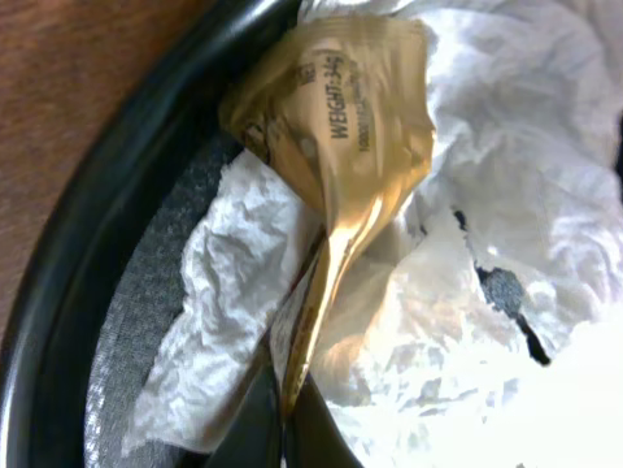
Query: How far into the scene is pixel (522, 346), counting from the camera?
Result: 110 millimeters
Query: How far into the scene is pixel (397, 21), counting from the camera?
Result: 91 millimeters
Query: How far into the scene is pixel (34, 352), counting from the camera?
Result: 90 millimeters
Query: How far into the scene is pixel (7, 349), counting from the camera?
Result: 89 millimeters
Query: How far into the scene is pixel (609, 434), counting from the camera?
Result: 126 millimeters
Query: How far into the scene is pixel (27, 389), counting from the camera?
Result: 92 millimeters
